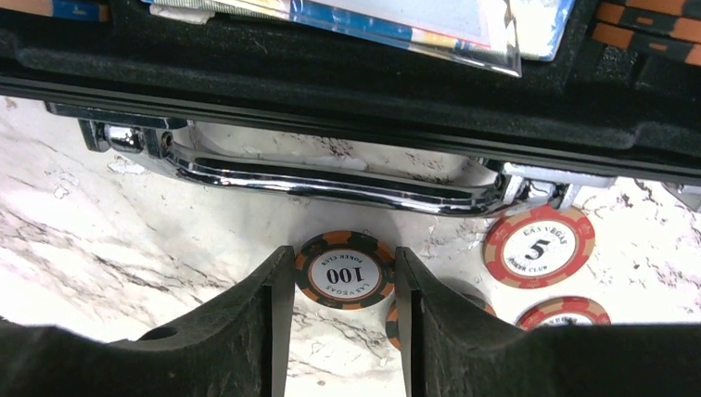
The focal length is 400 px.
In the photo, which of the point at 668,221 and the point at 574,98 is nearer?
the point at 574,98

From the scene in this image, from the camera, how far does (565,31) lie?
85 millimetres

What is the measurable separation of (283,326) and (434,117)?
72 mm

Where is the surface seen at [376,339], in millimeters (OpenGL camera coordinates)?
(12, -63, -180)

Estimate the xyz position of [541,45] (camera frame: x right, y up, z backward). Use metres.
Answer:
(0.041, 0.032, -0.084)

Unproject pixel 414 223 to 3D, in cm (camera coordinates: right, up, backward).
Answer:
(2.3, -0.9, -14.5)

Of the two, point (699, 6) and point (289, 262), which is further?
point (289, 262)

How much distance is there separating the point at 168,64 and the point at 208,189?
0.070 m

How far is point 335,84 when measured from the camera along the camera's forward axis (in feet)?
0.265

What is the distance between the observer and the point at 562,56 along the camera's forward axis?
0.087 metres

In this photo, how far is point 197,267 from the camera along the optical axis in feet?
0.532

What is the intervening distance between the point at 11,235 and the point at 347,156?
0.447ft

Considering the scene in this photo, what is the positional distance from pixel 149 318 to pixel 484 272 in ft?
0.482

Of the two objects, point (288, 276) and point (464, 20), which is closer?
point (464, 20)

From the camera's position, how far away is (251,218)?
0.486 ft

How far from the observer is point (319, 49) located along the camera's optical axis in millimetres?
86

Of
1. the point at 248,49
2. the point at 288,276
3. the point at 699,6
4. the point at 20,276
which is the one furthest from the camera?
the point at 20,276

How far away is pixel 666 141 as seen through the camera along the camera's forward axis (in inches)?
3.45

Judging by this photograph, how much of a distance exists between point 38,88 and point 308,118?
5.9cm

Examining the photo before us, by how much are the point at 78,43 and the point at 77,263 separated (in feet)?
0.386

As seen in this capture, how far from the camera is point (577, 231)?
0.463 feet

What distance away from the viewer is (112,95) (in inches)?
3.51

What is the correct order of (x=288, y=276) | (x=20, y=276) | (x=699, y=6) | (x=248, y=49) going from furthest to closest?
(x=20, y=276)
(x=288, y=276)
(x=248, y=49)
(x=699, y=6)
